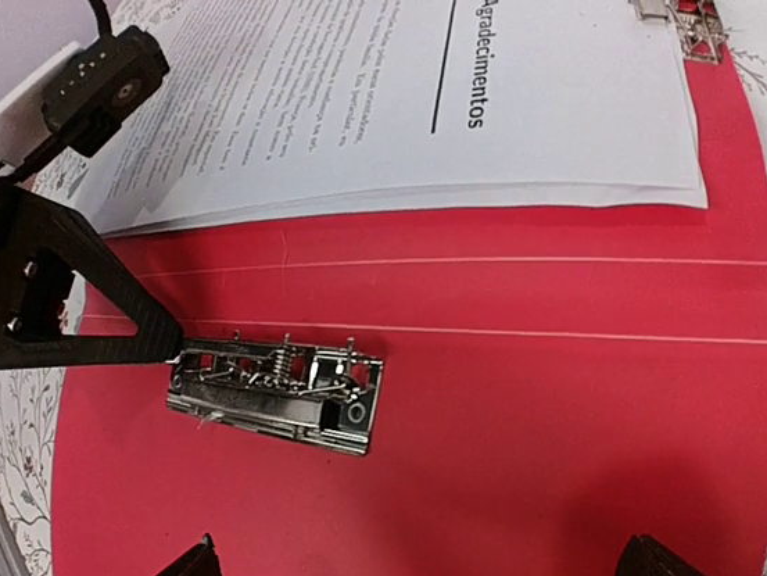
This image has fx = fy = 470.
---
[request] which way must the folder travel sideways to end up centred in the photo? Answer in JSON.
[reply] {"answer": "left"}
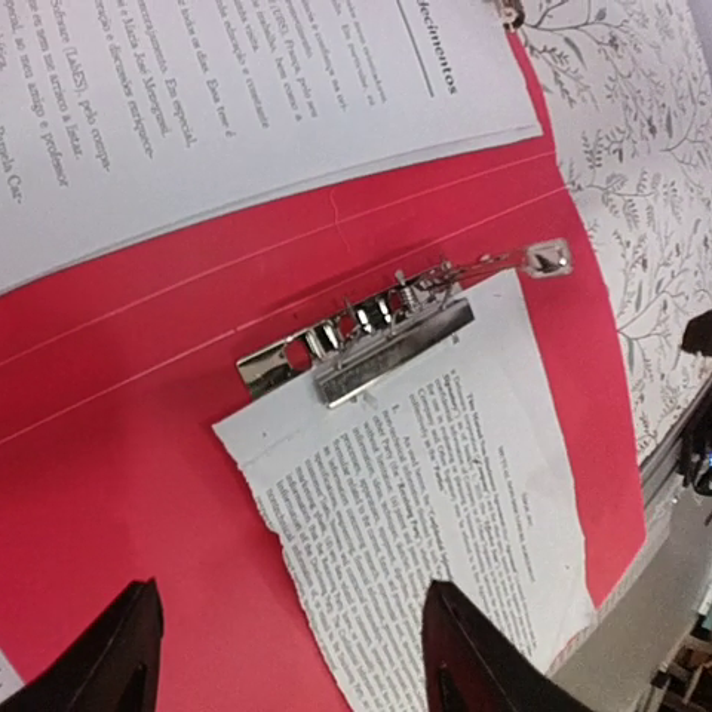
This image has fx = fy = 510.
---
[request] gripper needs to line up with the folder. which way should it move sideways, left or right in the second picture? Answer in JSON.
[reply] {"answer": "left"}
